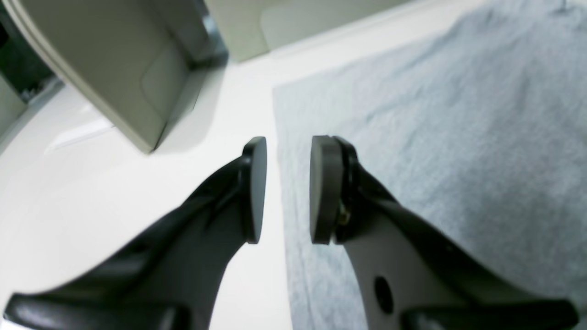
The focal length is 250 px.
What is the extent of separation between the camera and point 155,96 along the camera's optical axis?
50.1cm

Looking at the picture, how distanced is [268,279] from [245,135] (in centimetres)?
24.3

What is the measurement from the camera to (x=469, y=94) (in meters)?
0.297

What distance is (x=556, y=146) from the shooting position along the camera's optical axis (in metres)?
0.220

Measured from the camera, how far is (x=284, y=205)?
289 mm

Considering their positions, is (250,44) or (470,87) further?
(250,44)

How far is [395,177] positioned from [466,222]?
76mm

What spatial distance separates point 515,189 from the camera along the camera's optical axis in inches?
8.20

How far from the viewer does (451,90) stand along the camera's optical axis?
31.3 centimetres

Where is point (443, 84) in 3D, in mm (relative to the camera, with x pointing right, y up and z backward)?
(191, 110, -326)

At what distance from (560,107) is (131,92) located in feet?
1.961

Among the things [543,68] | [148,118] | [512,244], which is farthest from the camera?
[148,118]

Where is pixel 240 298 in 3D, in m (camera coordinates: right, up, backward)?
(-0.054, -0.124, -0.235)

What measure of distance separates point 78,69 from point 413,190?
47.5 centimetres

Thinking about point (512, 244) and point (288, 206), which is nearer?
point (512, 244)

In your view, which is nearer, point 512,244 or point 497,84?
point 512,244

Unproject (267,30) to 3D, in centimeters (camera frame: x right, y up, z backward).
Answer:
(-7.0, 30.4, -55.2)

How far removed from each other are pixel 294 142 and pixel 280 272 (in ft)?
0.592

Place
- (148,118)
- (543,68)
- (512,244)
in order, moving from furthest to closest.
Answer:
(148,118) → (543,68) → (512,244)

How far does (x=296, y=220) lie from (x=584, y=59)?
0.368m

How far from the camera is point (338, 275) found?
0.215 metres

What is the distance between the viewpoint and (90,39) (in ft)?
1.278

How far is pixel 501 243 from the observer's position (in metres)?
0.186
